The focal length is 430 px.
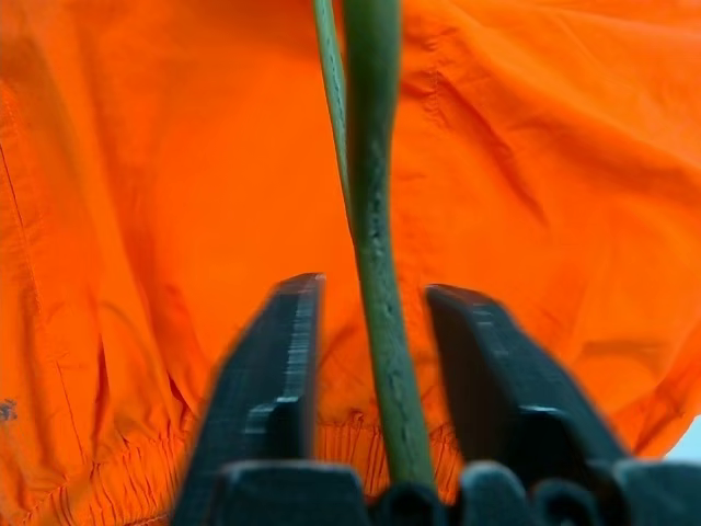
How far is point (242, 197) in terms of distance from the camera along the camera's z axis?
0.600ft

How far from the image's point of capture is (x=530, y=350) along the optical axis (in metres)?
0.068

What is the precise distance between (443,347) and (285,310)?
0.105ft

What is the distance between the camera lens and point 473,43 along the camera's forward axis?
183 mm

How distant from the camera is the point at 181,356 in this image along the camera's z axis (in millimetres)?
174

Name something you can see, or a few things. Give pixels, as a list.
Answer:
- wire (372, 220)

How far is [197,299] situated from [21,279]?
6.7cm

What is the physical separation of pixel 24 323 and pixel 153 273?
0.051 m

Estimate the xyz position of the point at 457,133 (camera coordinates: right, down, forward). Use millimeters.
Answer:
(49, -55, 189)

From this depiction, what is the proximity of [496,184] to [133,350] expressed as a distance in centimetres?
16.5

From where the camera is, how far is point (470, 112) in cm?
18.6

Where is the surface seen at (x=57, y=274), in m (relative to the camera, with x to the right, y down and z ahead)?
(-0.114, 0.007, 0.169)

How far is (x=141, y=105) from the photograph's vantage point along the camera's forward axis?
17.9 centimetres

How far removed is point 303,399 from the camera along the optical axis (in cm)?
6.1

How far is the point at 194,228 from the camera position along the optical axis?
179 mm
